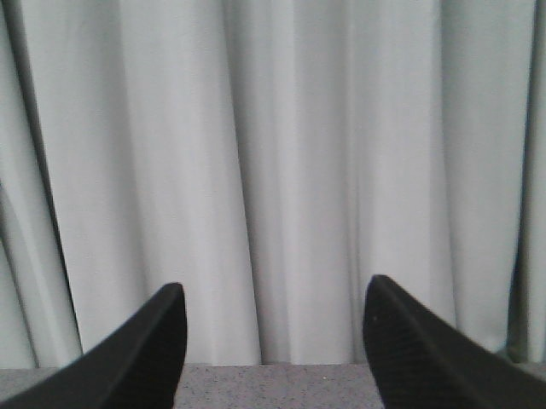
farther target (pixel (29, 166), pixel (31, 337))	pixel (31, 337)
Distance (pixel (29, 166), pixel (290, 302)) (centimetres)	39.8
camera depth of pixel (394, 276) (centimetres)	59.0
